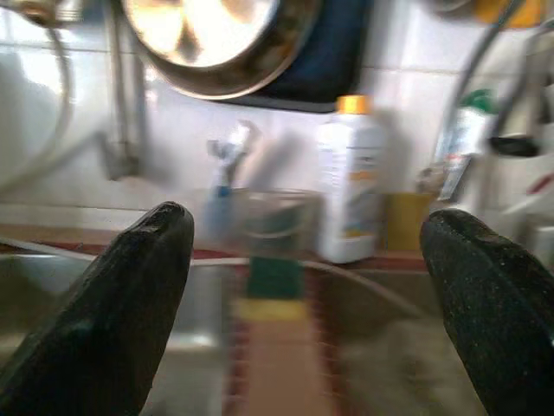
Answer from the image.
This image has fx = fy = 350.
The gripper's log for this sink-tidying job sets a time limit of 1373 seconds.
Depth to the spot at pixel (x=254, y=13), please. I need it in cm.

40.3 centimetres

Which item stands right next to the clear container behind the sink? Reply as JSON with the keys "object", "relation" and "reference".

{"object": "white bottle", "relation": "next to", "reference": "clear container"}

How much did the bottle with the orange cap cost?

The photo can't show what the bottle cost, so I can't tell.

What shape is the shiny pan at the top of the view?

Round

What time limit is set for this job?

1373 seconds

